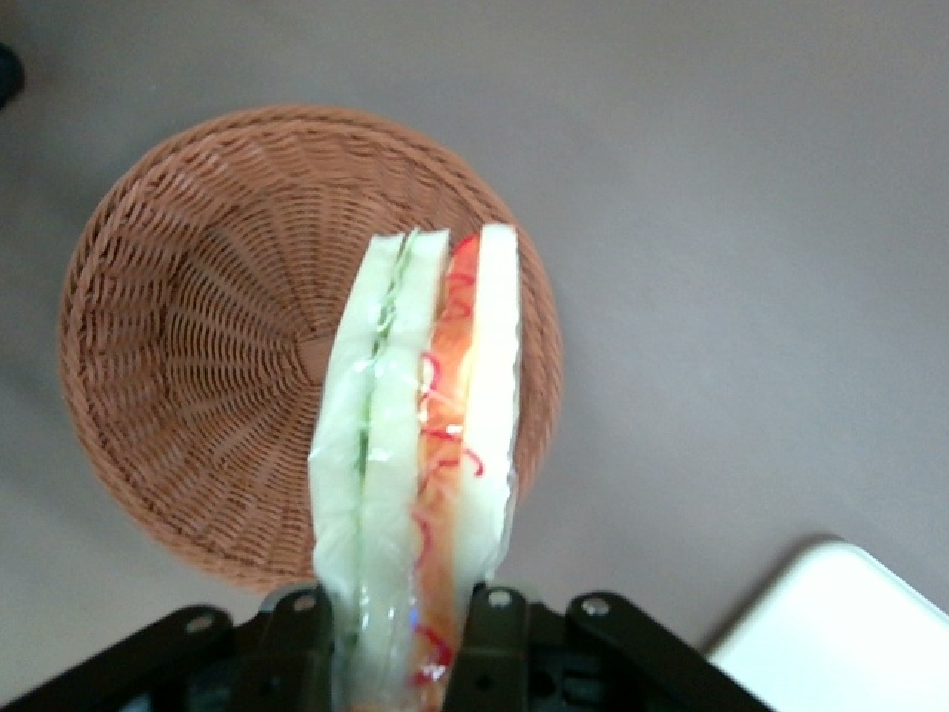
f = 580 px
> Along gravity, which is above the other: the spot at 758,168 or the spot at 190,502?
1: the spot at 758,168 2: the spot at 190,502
2
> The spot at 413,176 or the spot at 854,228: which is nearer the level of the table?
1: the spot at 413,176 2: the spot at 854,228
2
